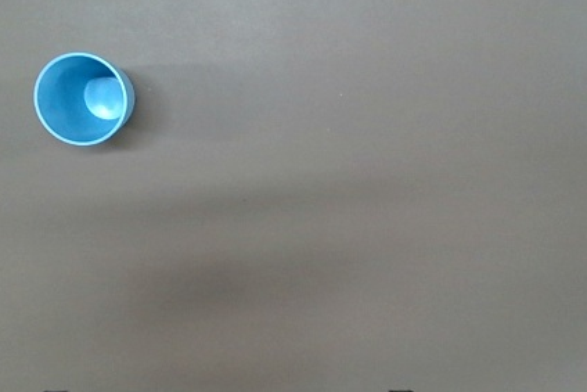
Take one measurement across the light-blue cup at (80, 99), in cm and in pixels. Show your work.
Real size ≈ 8.6 cm
Edges: (35, 99), (133, 99)
Size in pixels = 133 − 35 = 98 px
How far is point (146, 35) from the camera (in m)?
0.549
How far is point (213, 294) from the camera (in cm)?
62.4
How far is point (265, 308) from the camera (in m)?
0.632
